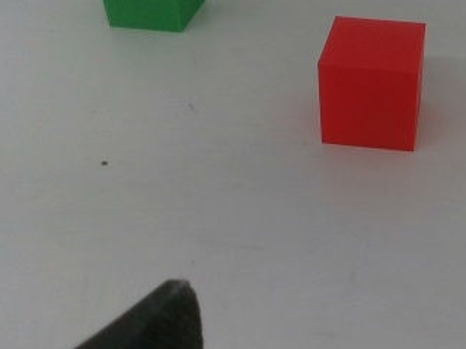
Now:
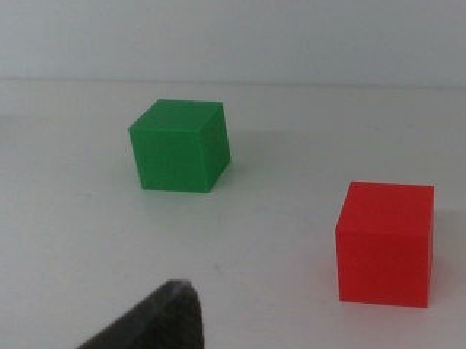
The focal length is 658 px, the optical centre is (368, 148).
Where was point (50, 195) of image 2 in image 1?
[10, 30]
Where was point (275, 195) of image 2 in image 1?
[255, 36]
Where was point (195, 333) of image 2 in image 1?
on the gripper
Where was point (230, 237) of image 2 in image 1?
[206, 77]
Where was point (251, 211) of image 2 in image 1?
[228, 52]
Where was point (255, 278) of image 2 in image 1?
[233, 118]
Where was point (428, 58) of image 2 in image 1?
out of view
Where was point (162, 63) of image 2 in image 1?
out of view
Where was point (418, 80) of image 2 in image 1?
out of view
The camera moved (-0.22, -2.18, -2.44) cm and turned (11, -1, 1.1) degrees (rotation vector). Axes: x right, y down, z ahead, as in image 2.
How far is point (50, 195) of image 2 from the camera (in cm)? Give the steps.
Match in image 1: (10, 30)
Lens distortion: small
Without the rotation = (10, 30) rotated by (-11, 1, -1.1) degrees = (29, 165)
Parallax in y = 165 − 195 = -30 px
Pixels from centre = 165 − 148 = 17 px
Depth = (focal length × move down − pixels from centre × move ahead) / parallax = (658 × (-2.18) − 17 × (-2.44)) / (-30) = (-1434.44 − (-41.48)) / (-30) = -1392.96 / (-30) = 46.4 cm
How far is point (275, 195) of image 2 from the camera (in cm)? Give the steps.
Match in image 1: (255, 36)
Lens distortion: small
Without the rotation = (255, 36) rotated by (-11, 1, -1.1) degrees = (267, 166)
Parallax in y = 166 − 195 = -29 px
Pixels from centre = 166 − 148 = 18 px
Depth = (focal length × move down − pixels from centre × move ahead) / parallax = (658 × (-2.18) − 18 × (-2.44)) / (-29) = (-1434.44 − (-43.92)) / (-29) = -1390.52 / (-29) = 47.9 cm
